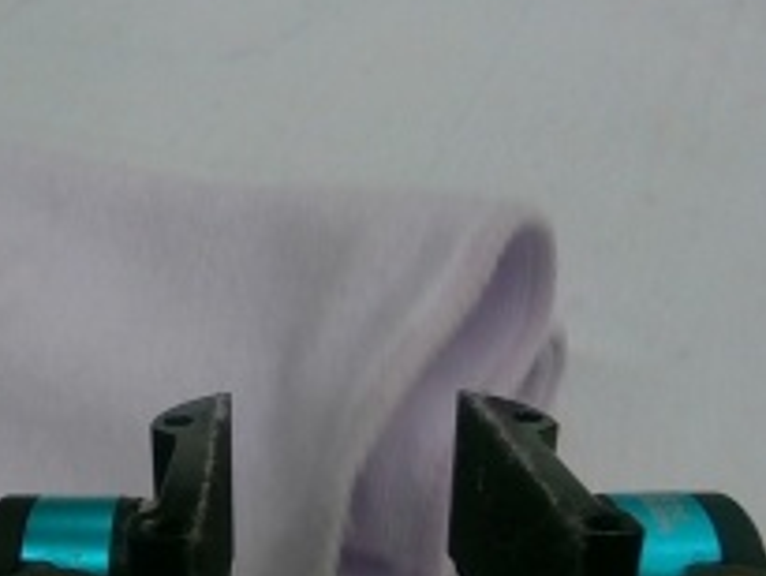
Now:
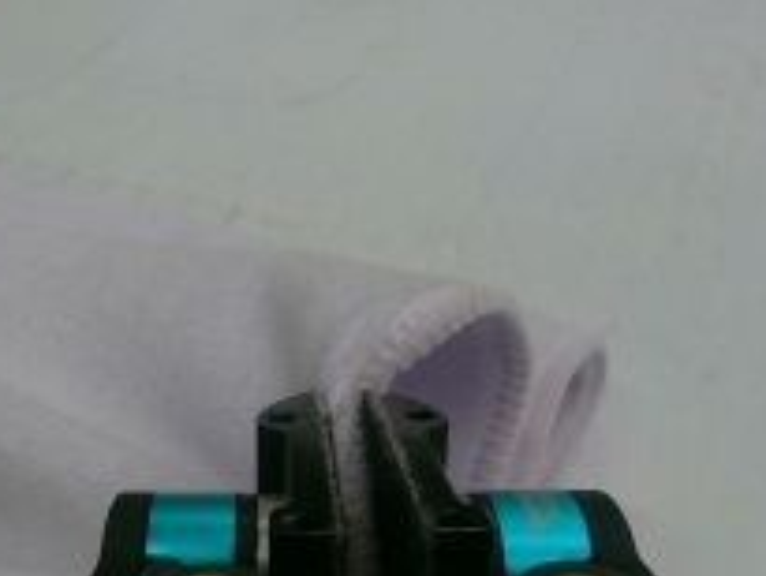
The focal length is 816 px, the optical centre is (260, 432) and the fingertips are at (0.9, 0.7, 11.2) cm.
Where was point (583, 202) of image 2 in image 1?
[544, 160]
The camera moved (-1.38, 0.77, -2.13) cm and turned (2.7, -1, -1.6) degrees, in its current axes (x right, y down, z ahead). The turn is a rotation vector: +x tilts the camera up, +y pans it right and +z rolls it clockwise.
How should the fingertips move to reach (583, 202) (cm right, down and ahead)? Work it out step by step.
Match in image 1: (544, 160)
Lens distortion: small
With the camera's turn undone = (544, 160) rotated by (-2.7, 1, 1.6) degrees = (563, 209)
Parallax in x = 563 − 583 = -20 px
Pixels from centre = 563 − 260 = 303 px
Depth = (focal length × move right − pixels from centre × move ahead) ÷ parallax = (816 × (-1.38) − 303 × (-2.13)) ÷ (-20) = (-1126.08 − (-645.39)) ÷ (-20) = -480.69 ÷ (-20) = 24.0 cm
Right of the camera = (x − centre x) × depth ÷ focal length = (583 − 260) × 24.0 ÷ 816 = 9.5 cm
Down from the camera = (y − centre y) × depth ÷ focal length = (202 − 432) × 24.0 ÷ 816 = -6.8 cm
From the fingertips = (right, down, depth) − fingertips = (9.5, -6.8, 24.0) − (0.9, 0.7, 11.2) = (8.6, -7.5, 12.8) cm
Between the fingers? no
